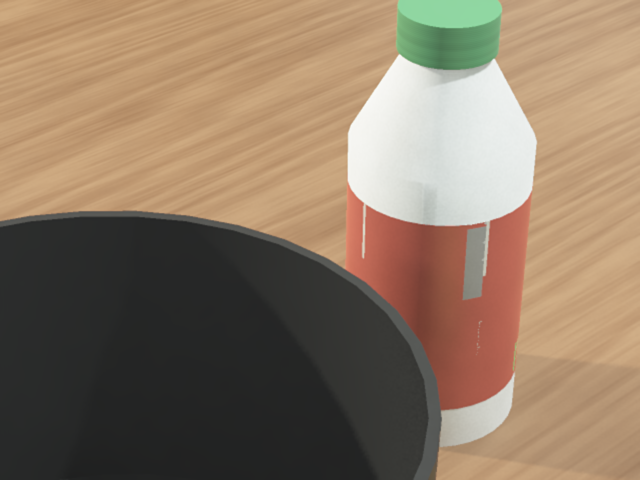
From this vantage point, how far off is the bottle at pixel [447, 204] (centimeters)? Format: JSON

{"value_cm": 44.6}

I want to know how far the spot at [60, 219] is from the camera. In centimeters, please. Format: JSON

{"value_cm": 42.5}

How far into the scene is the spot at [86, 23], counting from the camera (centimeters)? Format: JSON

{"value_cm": 76.8}

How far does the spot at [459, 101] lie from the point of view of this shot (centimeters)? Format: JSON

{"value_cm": 44.1}

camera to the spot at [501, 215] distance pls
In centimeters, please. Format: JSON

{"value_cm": 45.4}

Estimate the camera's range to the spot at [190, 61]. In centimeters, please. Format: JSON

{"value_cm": 73.3}

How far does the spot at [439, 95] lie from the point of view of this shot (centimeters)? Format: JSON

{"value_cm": 44.1}

